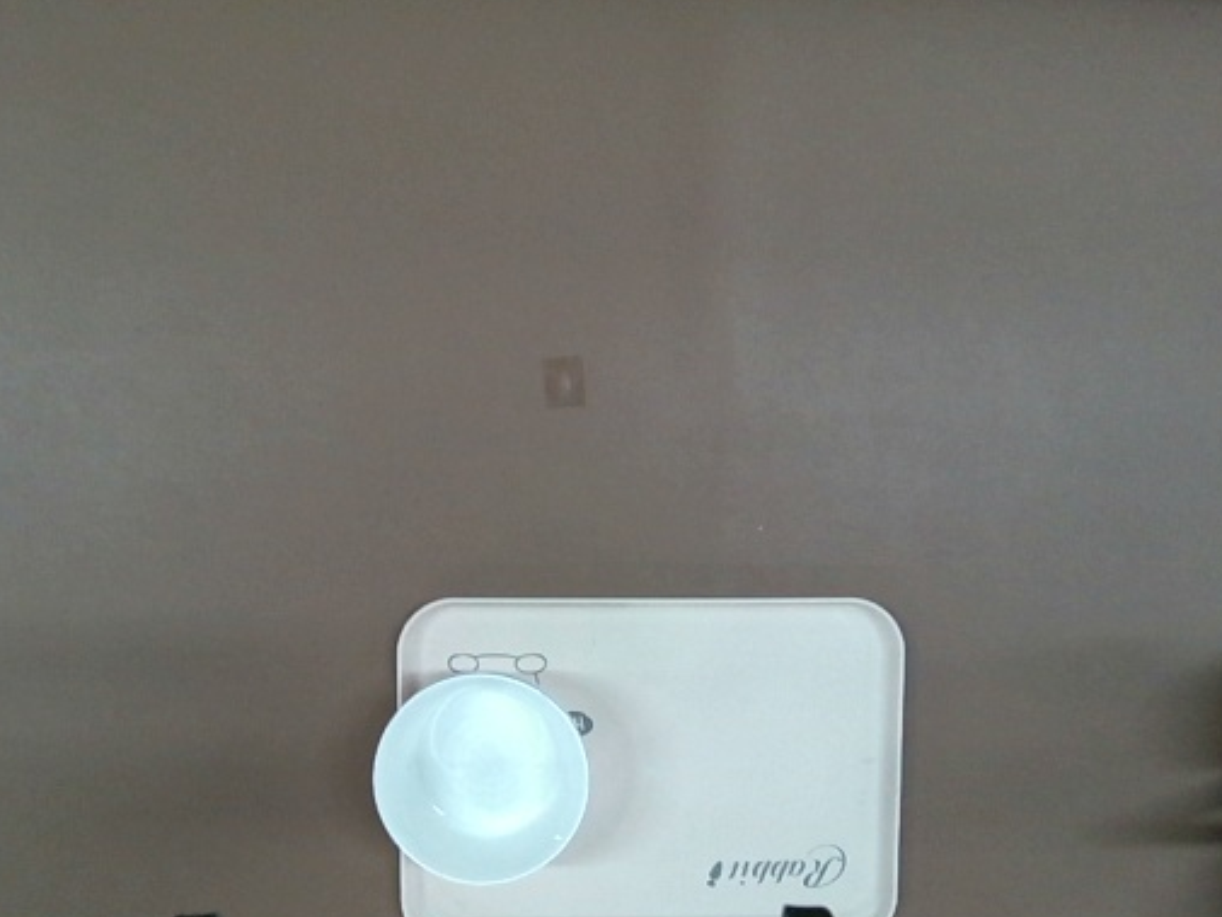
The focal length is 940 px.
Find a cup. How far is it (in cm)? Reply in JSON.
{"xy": [480, 780], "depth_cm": 55.8}
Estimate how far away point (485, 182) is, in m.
0.549
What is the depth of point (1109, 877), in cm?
58.6
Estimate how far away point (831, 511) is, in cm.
56.7
